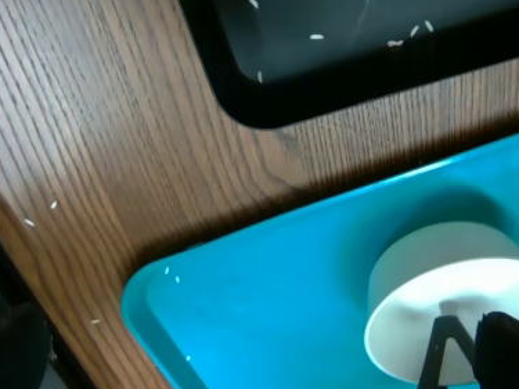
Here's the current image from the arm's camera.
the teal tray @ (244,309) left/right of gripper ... left
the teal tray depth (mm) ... 325
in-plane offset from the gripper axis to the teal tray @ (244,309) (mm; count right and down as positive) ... -13, 161
